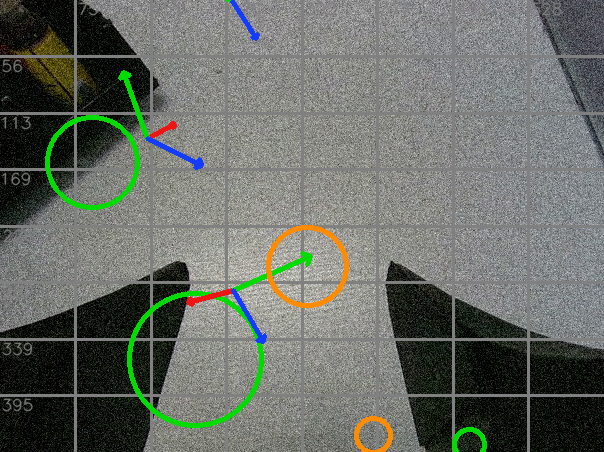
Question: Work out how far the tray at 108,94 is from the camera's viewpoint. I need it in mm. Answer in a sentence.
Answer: In camera coordinates, the tray at 108,94 has a depth of 359 mm.

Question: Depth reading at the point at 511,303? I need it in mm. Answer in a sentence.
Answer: Measured from the camera, the point at 511,303 is 329 mm away.

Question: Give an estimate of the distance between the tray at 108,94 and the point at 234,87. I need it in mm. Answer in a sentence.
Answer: Measured point to point, the tray at 108,94 and the point at 234,87 are 128 mm apart.

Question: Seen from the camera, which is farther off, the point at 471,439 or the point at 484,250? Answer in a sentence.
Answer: Of the point at 471,439 and the point at 484,250, the more distant from the viewpoint is the point at 484,250.

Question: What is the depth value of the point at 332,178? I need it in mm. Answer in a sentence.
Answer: The range from the camera to the point at 332,178 is 372 mm.

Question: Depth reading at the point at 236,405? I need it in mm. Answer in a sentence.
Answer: Seen from the camera, the point at 236,405 lies at a depth of 306 mm.

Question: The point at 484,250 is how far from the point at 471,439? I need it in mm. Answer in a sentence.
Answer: The point at 484,250 lies at a distance from the point at 471,439 of about 301 mm.

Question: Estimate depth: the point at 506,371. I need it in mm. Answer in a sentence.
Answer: From the look of it, the point at 506,371 is 63 mm from the camera.

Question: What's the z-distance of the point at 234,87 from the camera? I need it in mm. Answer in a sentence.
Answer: Relative to the camera, the point at 234,87 sits at a depth of 411 mm.

